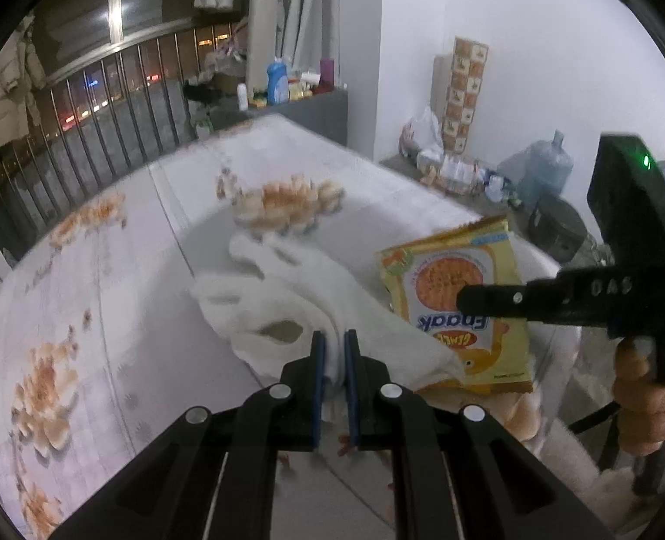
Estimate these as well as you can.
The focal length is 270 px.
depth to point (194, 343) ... 6 in
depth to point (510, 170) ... 50 in
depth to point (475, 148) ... 54 in
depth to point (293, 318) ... 6 in
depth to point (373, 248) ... 9 in
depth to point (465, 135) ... 51 in
